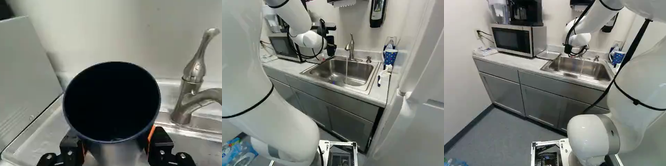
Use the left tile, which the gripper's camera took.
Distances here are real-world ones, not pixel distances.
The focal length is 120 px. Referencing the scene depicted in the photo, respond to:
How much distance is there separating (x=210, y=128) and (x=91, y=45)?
1.567 feet

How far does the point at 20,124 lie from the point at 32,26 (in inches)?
12.50

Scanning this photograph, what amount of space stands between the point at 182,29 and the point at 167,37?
4.1 centimetres

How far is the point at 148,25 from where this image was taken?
378 millimetres

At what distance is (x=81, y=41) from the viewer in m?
0.48

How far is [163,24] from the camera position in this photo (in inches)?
14.32

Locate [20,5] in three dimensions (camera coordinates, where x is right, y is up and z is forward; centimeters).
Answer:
(-32.1, 27.5, 47.9)

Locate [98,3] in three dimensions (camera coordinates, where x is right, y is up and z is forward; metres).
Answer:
(-0.038, 0.231, 0.395)

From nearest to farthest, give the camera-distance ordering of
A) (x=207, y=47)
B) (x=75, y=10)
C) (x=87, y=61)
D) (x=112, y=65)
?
(x=112, y=65), (x=207, y=47), (x=75, y=10), (x=87, y=61)

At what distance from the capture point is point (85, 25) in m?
0.44

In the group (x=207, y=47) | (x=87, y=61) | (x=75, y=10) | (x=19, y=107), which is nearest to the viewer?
(x=207, y=47)

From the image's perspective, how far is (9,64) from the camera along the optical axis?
1.182ft

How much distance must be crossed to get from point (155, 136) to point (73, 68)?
0.50m

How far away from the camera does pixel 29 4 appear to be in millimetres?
468

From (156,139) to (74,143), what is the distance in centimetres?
8.5

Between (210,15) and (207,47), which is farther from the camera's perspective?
(207,47)

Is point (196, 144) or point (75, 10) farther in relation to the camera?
point (75, 10)

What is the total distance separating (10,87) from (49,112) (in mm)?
167

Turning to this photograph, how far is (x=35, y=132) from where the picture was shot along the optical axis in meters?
0.41

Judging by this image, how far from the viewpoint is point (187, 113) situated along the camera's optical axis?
32.1 centimetres

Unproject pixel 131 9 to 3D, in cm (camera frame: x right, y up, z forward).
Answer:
(5.9, 20.4, 37.3)

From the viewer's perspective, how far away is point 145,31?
0.39 m
